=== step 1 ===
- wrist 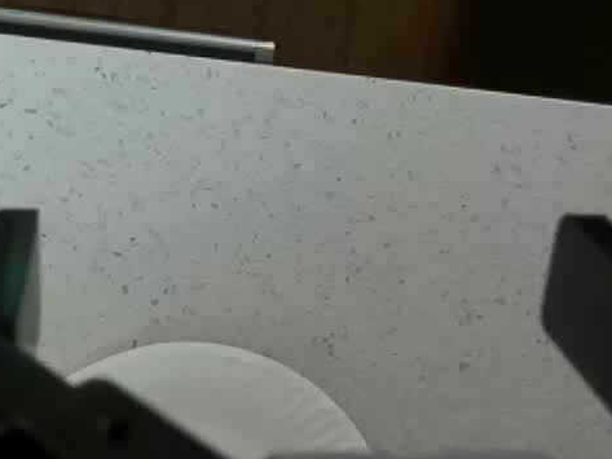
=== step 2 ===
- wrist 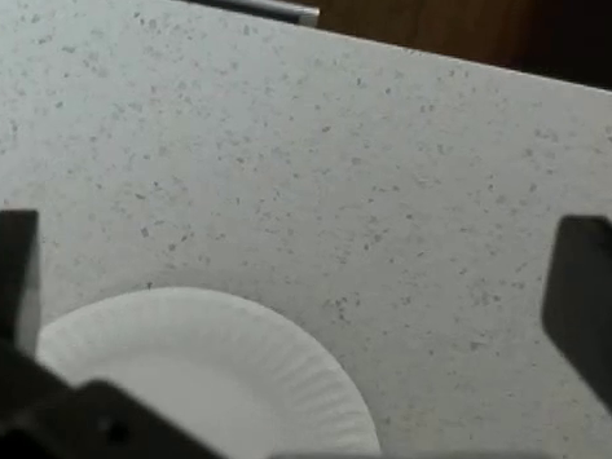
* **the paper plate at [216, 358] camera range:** 19.2 in
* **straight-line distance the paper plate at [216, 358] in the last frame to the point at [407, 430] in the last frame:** 4.4 in
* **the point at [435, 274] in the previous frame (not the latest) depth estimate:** 20.0 in
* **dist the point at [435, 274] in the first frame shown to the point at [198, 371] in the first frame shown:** 5.2 in
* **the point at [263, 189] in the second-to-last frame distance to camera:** 18.5 in
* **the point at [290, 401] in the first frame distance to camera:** 19.3 in
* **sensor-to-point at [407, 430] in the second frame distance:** 20.8 in
